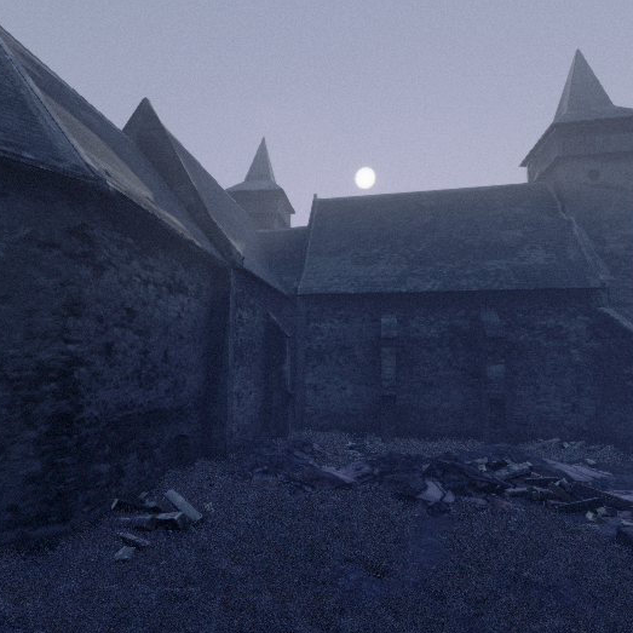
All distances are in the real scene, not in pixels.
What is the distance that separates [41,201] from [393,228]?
17.1m

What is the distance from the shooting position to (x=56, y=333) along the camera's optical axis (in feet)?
23.1

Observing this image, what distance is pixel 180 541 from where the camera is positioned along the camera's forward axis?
23.8ft

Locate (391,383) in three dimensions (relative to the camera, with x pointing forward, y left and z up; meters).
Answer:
(17.10, -3.24, -2.94)

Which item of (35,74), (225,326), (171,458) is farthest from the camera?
(225,326)

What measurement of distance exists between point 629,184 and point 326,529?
21670mm

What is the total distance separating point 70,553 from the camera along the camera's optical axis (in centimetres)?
644

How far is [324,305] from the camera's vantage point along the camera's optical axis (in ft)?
62.5

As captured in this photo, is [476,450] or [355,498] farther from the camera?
[476,450]

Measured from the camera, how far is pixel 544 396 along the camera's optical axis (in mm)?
17007

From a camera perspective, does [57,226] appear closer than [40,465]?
No

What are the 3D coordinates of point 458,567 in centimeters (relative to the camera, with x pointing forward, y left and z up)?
(680, -245, -438)

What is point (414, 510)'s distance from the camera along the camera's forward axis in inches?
355

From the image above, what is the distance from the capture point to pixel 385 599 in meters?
5.62

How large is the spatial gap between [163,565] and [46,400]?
143 inches

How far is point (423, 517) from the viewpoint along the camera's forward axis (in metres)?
9.37

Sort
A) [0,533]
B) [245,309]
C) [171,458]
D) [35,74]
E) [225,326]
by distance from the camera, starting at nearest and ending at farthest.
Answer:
[0,533] < [35,74] < [171,458] < [225,326] < [245,309]

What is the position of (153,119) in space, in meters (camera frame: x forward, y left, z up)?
(14.68, 6.29, 7.53)

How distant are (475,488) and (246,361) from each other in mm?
8594

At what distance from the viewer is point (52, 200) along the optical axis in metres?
7.19

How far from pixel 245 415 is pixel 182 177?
9161 millimetres

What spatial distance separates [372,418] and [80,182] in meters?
14.8

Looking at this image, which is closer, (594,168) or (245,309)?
(245,309)
